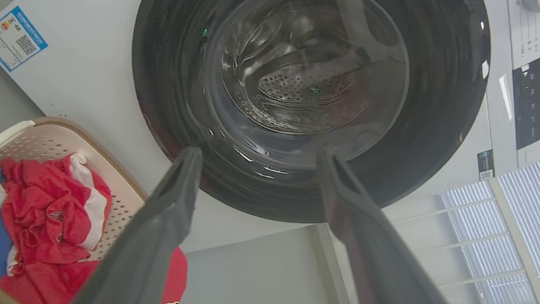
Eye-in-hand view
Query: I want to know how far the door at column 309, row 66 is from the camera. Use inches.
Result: 18.5 in
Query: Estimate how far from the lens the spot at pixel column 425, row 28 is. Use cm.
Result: 35.6 cm
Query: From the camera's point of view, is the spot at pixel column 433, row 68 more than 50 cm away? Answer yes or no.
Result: no
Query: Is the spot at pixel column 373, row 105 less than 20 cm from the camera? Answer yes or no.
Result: no
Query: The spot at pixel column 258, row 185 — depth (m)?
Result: 0.522 m
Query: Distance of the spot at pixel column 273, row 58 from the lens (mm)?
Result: 469 mm
